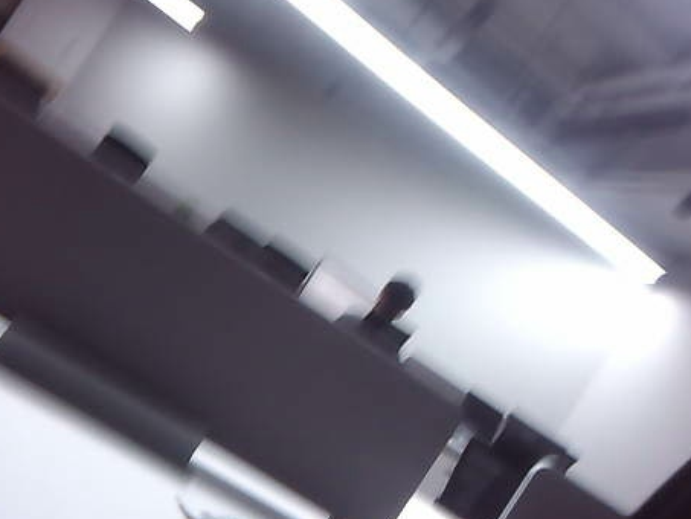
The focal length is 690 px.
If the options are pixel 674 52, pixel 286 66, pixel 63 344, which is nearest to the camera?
pixel 63 344

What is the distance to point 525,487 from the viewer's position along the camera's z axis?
1.40 metres

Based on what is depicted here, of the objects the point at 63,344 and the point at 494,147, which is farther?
the point at 494,147

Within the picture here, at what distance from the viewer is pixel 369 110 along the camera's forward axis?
4.78m

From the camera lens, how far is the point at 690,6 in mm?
3445

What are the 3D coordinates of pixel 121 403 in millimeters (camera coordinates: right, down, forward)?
(-375, 241, 1138)

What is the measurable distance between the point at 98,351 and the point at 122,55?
3843 millimetres

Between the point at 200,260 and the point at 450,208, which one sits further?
the point at 450,208

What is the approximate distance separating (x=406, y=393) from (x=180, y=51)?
12.812ft

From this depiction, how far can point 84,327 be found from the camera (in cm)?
115.4

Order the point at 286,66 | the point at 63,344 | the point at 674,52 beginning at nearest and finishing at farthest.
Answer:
the point at 63,344, the point at 674,52, the point at 286,66

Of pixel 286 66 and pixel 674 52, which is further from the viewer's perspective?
pixel 286 66

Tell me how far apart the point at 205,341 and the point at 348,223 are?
358.5 centimetres

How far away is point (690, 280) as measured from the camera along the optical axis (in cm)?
497.5

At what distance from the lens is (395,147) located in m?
4.79

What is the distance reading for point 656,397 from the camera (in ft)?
15.00

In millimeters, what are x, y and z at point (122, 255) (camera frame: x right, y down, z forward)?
(-374, -6, 1149)

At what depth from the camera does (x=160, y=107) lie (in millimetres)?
4576

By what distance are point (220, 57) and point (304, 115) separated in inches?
26.77

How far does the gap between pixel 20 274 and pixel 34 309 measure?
62mm

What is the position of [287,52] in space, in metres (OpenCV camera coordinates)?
(-0.395, -1.405, 4.727)

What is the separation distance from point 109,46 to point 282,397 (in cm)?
394.7

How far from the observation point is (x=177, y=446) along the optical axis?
45.81 inches
